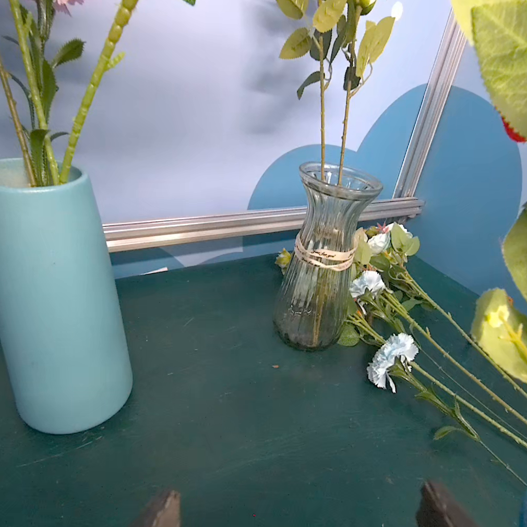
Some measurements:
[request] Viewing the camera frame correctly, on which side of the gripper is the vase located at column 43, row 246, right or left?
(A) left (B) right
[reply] (A)
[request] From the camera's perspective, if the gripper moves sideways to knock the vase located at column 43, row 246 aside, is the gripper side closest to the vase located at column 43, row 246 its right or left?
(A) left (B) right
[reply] (A)
